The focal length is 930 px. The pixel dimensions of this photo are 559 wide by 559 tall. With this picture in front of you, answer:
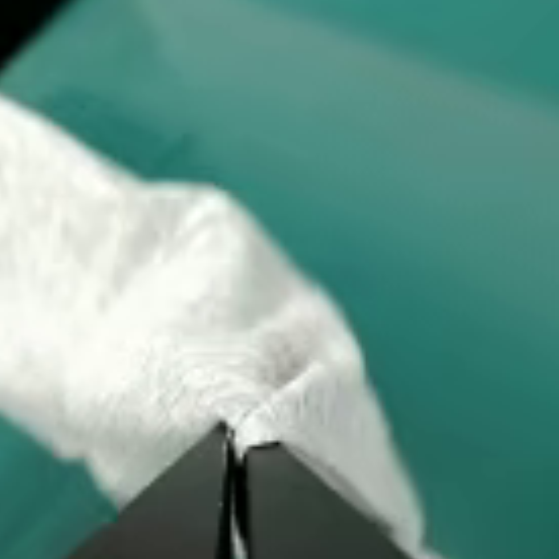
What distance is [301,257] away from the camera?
2.311ft

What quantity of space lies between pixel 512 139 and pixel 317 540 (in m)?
0.630

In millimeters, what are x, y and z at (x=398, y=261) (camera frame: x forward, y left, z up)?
(681, -85, 13)

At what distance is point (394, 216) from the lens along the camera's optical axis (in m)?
0.704

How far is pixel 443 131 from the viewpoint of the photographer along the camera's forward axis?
2.415 ft

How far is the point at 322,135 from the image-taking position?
76.9cm

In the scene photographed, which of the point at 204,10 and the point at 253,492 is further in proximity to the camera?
the point at 204,10

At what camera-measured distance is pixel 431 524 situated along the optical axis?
566 mm

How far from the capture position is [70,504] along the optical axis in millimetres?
643

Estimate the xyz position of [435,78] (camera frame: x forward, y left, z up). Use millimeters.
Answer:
(768, -124, 161)

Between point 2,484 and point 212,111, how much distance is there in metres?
0.366

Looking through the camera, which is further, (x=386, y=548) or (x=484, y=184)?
(x=484, y=184)

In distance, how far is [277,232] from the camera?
2.374 feet

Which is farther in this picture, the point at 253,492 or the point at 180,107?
the point at 180,107

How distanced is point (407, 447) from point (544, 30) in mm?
363

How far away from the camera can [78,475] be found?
0.652 m

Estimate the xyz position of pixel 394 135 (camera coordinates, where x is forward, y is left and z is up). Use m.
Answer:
(0.747, -0.090, 0.113)

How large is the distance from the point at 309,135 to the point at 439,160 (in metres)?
0.112

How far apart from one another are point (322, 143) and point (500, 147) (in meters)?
0.139

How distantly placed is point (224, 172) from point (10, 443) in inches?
11.07

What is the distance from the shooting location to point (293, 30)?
0.847 metres
